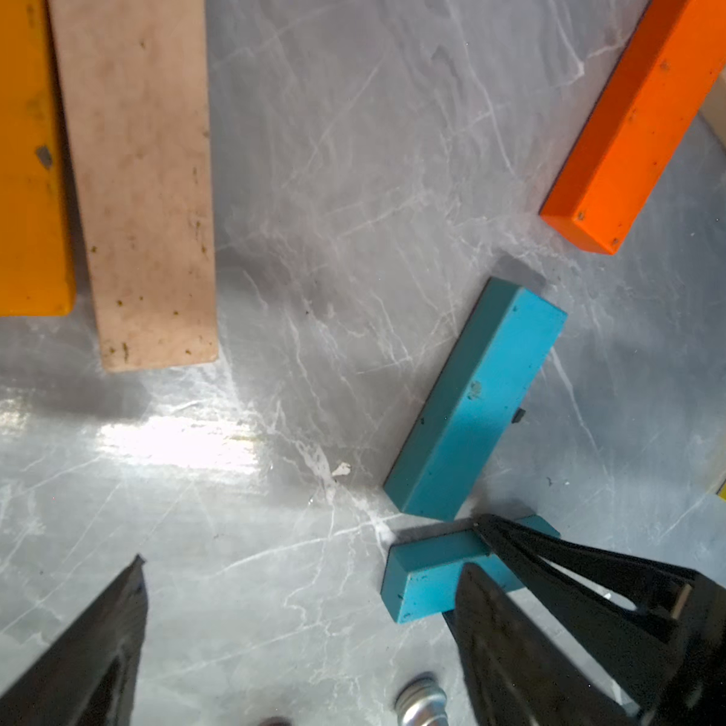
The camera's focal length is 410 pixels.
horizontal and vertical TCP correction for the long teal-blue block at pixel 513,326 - right: 7.3 cm, up: 3.2 cm
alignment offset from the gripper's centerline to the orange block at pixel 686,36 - right: 11.9 cm, up: 11.4 cm
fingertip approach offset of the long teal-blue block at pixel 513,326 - 7.0 cm
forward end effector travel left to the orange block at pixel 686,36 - 9.2 cm
